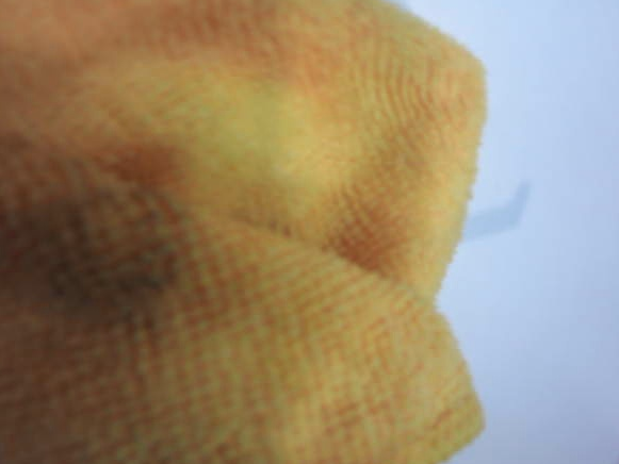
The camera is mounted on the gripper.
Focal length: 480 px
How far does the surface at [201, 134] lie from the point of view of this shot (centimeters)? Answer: It's roughly 7.6 cm from the lens.
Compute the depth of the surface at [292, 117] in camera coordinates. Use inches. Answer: About 3.2 in from the camera.
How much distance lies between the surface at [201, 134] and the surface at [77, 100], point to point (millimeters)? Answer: They're about 18 mm apart.
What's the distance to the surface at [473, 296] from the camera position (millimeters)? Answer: Close to 181 mm.
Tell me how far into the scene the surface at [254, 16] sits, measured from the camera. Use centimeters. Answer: I'd estimate 8.1 cm.
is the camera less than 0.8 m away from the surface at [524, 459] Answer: Yes
